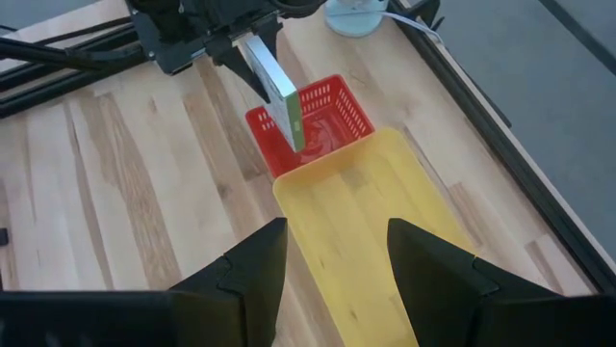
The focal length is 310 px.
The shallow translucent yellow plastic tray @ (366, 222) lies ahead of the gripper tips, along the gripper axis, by 29.8 cm.
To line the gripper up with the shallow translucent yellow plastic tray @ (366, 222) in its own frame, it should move 7.1 cm to the right and 16.3 cm down.
